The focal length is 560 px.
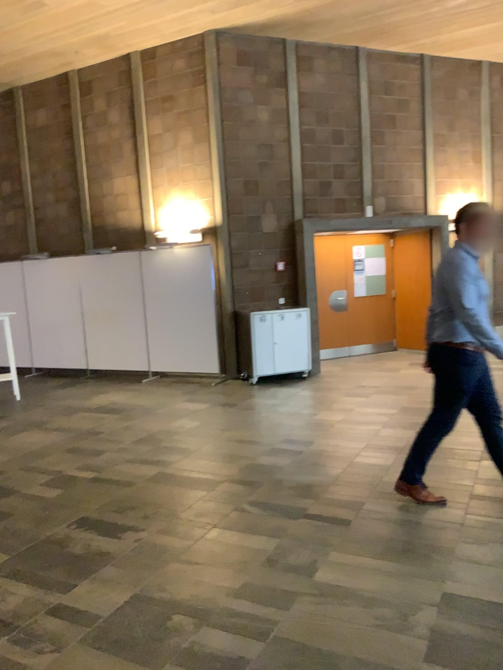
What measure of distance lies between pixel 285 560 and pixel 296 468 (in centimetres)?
136

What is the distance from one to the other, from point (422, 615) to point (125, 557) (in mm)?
1557

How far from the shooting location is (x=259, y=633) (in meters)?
2.36

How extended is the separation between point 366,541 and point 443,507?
0.65 meters

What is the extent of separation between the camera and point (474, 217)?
322cm

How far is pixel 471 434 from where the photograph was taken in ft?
14.4

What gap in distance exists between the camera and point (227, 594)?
8.69 ft

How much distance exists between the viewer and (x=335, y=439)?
4.89 m

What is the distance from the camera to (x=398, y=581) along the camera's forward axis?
2.68 meters

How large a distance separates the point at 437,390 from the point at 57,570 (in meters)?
2.38

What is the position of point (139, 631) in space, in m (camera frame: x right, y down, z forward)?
(-0.49, 1.29, 2.43)

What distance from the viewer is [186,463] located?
450 centimetres

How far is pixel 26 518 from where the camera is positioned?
367cm

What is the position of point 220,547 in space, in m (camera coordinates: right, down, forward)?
(-0.18, 1.19, 3.10)

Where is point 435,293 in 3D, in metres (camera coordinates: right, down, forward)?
(1.08, -0.24, 3.33)

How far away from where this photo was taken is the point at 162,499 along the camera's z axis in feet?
12.5
